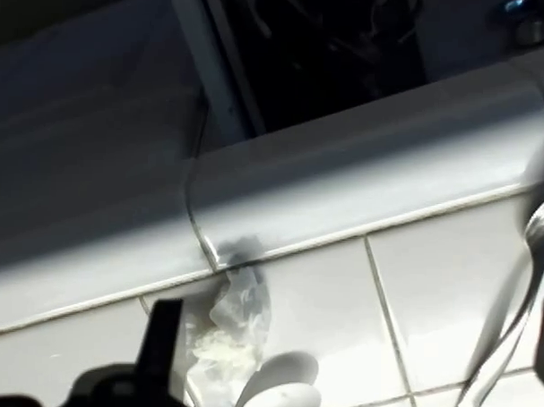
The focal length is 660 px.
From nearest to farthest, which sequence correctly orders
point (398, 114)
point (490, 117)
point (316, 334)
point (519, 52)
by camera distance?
point (490, 117) → point (398, 114) → point (316, 334) → point (519, 52)

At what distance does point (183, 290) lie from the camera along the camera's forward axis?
0.313 meters

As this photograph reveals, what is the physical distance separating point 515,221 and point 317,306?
0.098 meters

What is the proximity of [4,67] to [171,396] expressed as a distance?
2.830ft

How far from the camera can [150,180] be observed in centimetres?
31.9

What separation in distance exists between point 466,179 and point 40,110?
0.417 metres

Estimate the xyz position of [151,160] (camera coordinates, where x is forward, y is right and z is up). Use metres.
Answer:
(0.381, -0.070, 0.025)

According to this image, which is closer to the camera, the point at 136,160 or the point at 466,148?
the point at 466,148

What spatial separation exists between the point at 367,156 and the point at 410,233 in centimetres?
4.4

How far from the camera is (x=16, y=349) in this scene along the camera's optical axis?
0.331 metres

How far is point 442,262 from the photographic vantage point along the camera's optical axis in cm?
30.9

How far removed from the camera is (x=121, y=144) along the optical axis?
42.3cm

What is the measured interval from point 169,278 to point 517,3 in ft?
0.923

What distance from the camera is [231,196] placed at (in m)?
0.292

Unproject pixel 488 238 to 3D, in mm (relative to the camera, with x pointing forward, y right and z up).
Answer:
(303, 98, -16)

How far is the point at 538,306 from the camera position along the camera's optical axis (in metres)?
0.321

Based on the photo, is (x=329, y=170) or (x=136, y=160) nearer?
(x=329, y=170)

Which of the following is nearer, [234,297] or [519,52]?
[234,297]

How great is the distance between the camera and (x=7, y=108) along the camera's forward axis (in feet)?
2.089

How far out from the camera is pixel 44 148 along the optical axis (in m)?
0.473

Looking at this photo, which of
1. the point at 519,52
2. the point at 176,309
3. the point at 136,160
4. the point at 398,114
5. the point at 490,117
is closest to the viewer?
the point at 176,309

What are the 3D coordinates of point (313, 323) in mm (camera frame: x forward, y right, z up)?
(324, 20, -60)

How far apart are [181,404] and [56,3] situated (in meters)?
1.111
